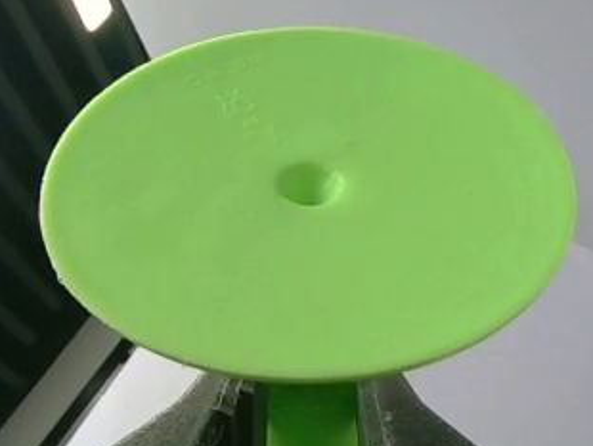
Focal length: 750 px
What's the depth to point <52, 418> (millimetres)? Around 2906 millimetres.
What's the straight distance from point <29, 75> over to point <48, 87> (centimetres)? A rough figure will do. Straight line: 8 centimetres.
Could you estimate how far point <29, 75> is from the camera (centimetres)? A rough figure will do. 226 centimetres.
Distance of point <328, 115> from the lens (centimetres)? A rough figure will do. Depth: 12 centimetres.
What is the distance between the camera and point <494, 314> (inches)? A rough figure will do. Its depth is about 4 inches.
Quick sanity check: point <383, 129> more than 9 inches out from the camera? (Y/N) N.
